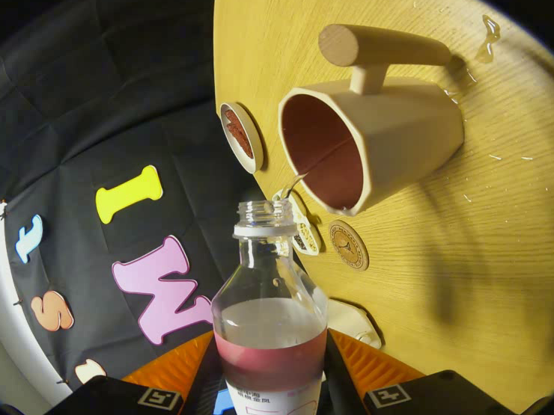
Is the round brown coaster near column 347, row 244 nearer to the camera than the surface at column 407, row 103, or the other way round? Use a full sentence. -> Weighing the surface at column 407, row 103 against the round brown coaster near column 347, row 244 for camera distance, the nearer is the surface at column 407, row 103.
Is the surface at column 332, row 250 nearer to the camera than the beige cup near column 382, row 142, or the other way round? Use a full sentence. -> Weighing the beige cup near column 382, row 142 against the surface at column 332, row 250 for camera distance, the nearer is the beige cup near column 382, row 142.
Is the surface at column 329, row 220 nearer to the camera than the surface at column 362, row 78, or the other way round? Use a full sentence. -> Weighing the surface at column 362, row 78 against the surface at column 329, row 220 for camera distance, the nearer is the surface at column 362, row 78.
Is the surface at column 385, row 368 nearer to the camera than the surface at column 279, row 55, or the other way round? Use a full sentence. -> Weighing the surface at column 279, row 55 against the surface at column 385, row 368 for camera distance, the nearer is the surface at column 385, row 368.
what is distance of the surface at column 254, row 88 to the camera
Use a full sentence. -> The z-distance from the camera to the surface at column 254, row 88 is 0.437 meters.
Distance from the beige cup near column 382, row 142 to the round brown coaster near column 347, row 244? Use a full sentence. -> The round brown coaster near column 347, row 244 and the beige cup near column 382, row 142 are 0.315 meters apart.
How far is the surface at column 407, row 103 located from the surface at column 254, row 88? Use a full sentence. -> A straight line from the surface at column 407, row 103 to the surface at column 254, row 88 would be 0.427 meters long.
